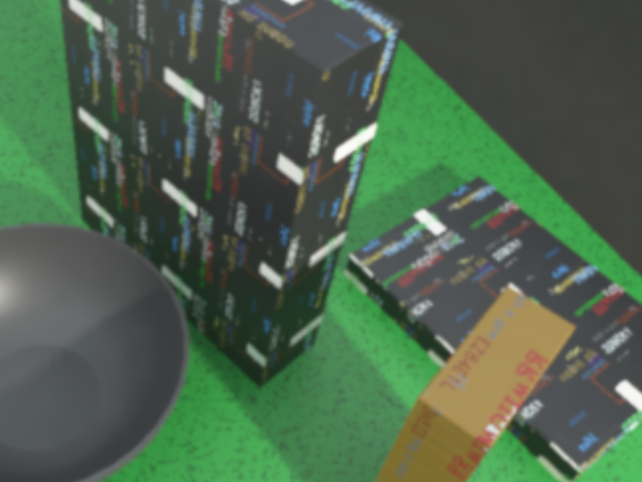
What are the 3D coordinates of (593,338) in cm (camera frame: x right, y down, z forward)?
(18.7, 6.8, 60.8)

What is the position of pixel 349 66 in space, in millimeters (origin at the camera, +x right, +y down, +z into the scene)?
(12, -77, 375)

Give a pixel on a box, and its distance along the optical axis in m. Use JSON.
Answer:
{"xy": [214, 104], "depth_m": 0.427}

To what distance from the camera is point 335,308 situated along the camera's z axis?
24.33 inches

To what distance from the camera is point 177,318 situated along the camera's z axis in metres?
0.518

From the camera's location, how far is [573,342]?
60.3cm

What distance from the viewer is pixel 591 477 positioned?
22.21 inches

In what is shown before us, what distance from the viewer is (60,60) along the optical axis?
0.751m

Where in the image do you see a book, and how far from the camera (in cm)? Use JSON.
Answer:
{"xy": [496, 250], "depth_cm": 64.7}

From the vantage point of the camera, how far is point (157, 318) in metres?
0.538

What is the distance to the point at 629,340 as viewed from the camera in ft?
2.008

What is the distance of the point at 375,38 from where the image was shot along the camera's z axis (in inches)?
14.94

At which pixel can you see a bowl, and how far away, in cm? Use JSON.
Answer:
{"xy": [24, 361], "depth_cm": 54.1}
